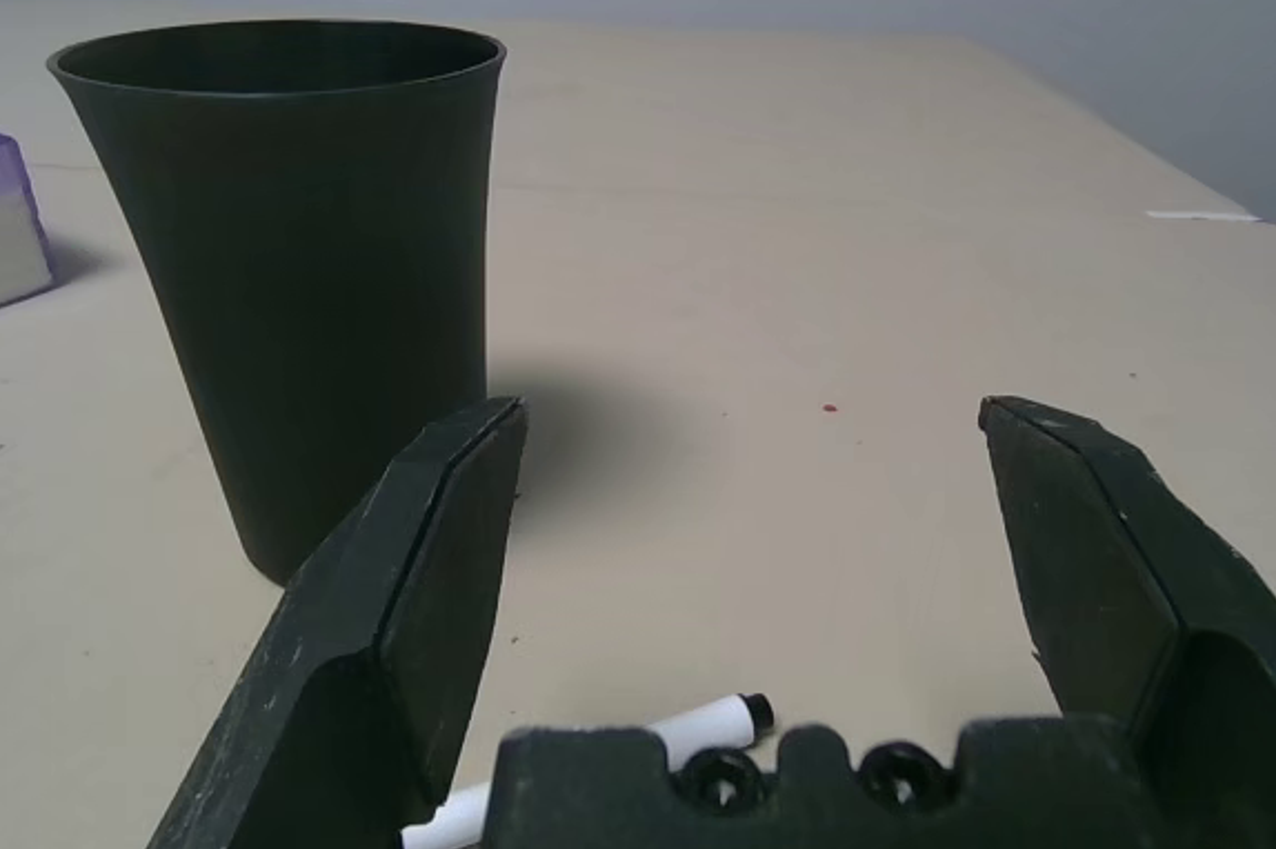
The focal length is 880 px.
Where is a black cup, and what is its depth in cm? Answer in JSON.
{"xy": [298, 165], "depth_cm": 14.7}
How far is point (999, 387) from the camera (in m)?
0.29
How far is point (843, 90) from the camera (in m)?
0.69
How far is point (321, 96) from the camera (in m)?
0.14
